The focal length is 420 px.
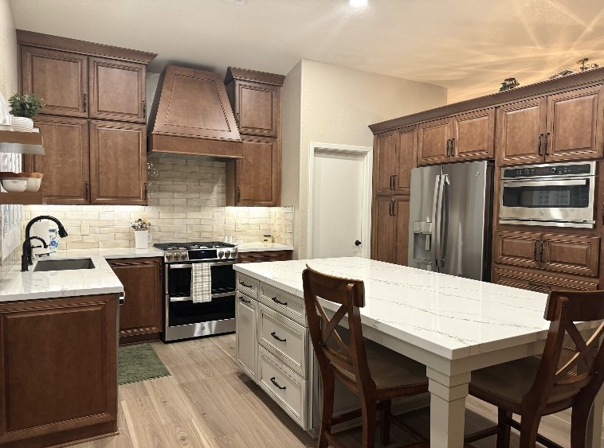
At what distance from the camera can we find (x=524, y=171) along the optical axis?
3496 mm

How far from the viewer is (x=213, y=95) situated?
15.2ft

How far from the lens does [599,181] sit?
301cm

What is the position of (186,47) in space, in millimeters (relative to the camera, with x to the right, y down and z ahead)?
(-1154, -1773, 4176)

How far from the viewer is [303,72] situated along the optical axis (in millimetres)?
4609

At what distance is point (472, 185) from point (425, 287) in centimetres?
188

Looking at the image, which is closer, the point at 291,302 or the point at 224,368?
the point at 291,302

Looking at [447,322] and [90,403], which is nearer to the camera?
[447,322]

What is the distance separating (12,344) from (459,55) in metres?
4.48

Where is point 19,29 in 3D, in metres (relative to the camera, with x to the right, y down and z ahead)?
(-2.53, -1.74, 3.73)

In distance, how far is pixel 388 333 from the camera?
165 cm

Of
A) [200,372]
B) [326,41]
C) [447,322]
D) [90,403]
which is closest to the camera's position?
[447,322]

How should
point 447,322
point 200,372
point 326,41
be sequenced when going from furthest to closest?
point 326,41 → point 200,372 → point 447,322

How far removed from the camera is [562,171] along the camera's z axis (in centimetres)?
324

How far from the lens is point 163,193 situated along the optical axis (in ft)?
15.7

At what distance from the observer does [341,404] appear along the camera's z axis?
2.42 metres

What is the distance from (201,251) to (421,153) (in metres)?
2.55

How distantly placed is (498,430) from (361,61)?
381 cm

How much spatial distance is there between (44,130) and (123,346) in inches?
86.3

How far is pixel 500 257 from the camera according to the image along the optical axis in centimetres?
370

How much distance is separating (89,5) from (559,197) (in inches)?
158

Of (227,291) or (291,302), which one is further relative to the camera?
(227,291)

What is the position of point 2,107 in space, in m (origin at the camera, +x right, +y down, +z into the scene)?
(-1.83, -0.72, 2.55)
